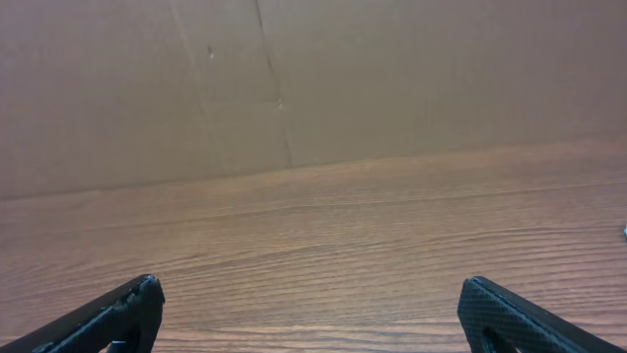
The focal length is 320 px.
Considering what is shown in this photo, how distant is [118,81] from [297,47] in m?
0.343

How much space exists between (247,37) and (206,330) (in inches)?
17.78

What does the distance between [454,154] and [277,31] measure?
15.13 inches

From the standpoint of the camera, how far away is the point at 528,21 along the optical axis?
1.661 ft

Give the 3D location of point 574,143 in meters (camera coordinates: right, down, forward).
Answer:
(0.453, -0.057, 0.554)

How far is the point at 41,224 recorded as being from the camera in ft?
1.965

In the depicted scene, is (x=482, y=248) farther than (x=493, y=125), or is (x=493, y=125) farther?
(x=493, y=125)

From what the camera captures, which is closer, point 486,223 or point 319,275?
point 319,275

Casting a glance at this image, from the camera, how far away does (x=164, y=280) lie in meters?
0.398

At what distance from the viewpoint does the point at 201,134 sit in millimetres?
630

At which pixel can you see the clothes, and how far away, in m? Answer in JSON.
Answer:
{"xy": [626, 231], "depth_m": 0.347}

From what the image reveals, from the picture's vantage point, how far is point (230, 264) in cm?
40.5

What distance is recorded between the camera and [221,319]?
0.327m

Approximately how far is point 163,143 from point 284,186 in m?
0.276

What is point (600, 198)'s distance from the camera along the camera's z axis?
40.7 centimetres

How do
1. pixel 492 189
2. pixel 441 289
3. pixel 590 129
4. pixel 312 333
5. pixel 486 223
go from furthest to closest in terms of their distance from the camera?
1. pixel 590 129
2. pixel 492 189
3. pixel 486 223
4. pixel 441 289
5. pixel 312 333

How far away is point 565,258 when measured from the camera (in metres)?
0.329

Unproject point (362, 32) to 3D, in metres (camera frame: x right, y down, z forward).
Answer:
(0.081, -0.240, 0.529)
